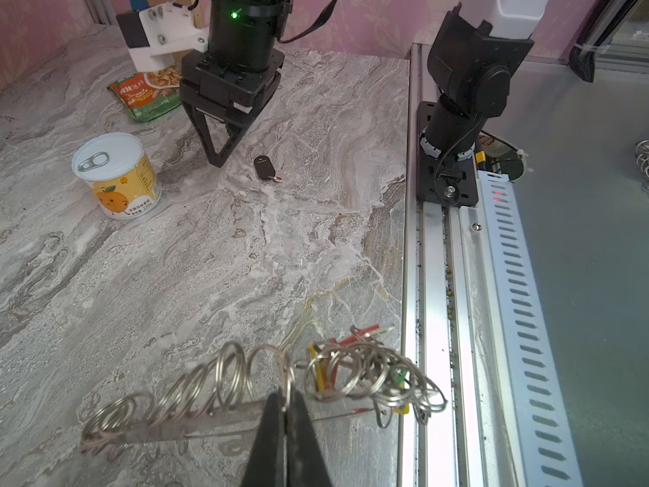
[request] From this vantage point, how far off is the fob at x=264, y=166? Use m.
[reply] The depth of the fob at x=264, y=166 is 0.389 meters.
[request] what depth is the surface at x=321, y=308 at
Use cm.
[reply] From the lens, the surface at x=321, y=308 is about 29.1 centimeters away.
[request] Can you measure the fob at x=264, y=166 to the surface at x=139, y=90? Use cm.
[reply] Straight-line distance, the fob at x=264, y=166 to the surface at x=139, y=90: 26.9 centimeters.
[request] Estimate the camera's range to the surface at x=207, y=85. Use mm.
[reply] The distance between the lens and the surface at x=207, y=85 is 234 millimeters.
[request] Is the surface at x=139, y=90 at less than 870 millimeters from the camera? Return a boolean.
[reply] true
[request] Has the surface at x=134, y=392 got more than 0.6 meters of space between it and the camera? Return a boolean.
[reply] false
